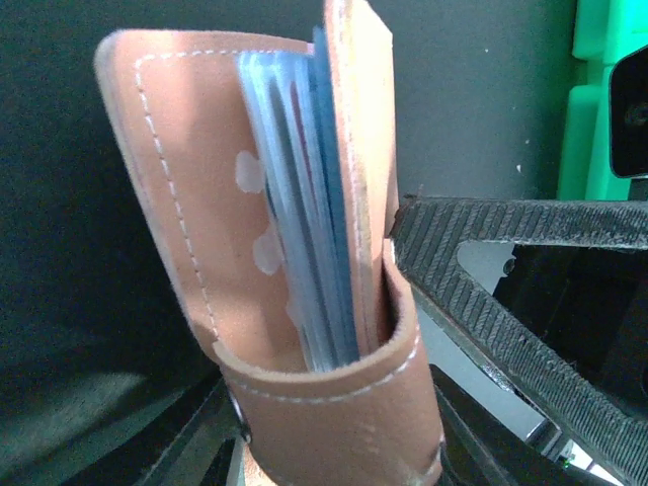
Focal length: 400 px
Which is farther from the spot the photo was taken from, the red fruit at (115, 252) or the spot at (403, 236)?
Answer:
No red fruit visible.
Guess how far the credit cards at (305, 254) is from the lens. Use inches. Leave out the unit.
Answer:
2.6
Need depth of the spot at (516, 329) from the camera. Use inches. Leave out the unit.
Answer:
3.3
